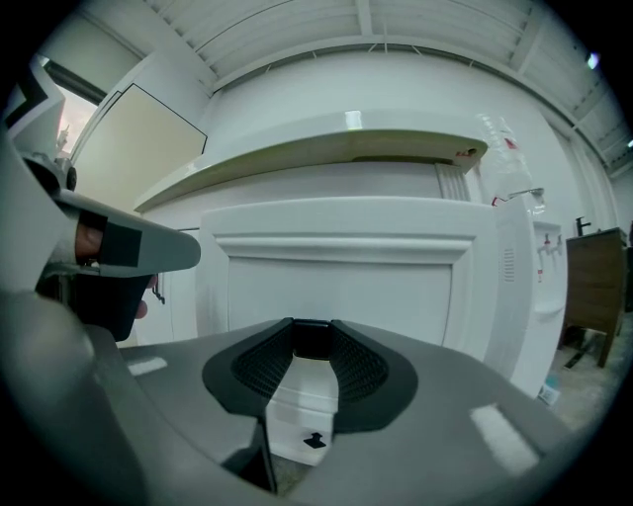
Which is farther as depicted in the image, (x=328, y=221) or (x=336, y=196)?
(x=336, y=196)

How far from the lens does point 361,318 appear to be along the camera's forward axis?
12.1 centimetres

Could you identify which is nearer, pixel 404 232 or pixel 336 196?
pixel 404 232

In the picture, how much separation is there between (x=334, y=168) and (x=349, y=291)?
0.178 metres

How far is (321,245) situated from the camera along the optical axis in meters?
0.125

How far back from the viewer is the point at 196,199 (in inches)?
10.90

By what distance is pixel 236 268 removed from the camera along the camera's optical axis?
0.477 feet

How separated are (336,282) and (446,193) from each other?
0.202 m

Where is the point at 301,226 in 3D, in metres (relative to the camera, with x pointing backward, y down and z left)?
(-0.129, -0.021, 0.014)

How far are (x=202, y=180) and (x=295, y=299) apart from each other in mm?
309

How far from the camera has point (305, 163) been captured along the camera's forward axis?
0.214m

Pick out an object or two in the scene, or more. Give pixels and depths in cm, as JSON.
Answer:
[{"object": "small dark handle", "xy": [312, 340], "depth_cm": 10.5}]

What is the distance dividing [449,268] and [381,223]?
0.262 ft

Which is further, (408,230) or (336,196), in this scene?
(336,196)

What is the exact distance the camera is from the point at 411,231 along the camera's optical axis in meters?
0.115

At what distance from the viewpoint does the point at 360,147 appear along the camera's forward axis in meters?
0.175

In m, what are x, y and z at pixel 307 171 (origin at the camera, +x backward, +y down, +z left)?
(-0.216, -0.124, 0.016)

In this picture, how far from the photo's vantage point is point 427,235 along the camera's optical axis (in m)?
0.113
